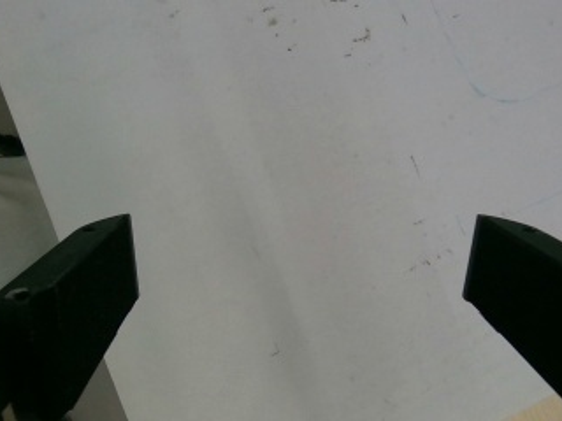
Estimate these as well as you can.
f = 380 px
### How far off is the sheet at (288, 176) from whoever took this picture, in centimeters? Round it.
26 cm or so.

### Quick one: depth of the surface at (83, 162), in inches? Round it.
That's 9 in.

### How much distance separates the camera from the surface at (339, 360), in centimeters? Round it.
It's about 25 cm away.

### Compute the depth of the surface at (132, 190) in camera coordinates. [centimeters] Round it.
The depth is 24 cm.

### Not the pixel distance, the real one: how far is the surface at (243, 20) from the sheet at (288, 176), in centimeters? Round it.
roughly 11 cm

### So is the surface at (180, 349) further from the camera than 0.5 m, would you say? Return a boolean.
false

